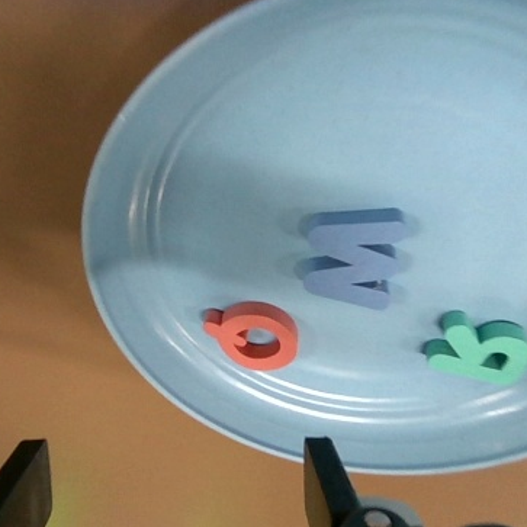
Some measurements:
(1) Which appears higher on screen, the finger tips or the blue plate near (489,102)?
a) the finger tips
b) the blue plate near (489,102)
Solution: b
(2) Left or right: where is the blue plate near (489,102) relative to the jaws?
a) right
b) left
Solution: a
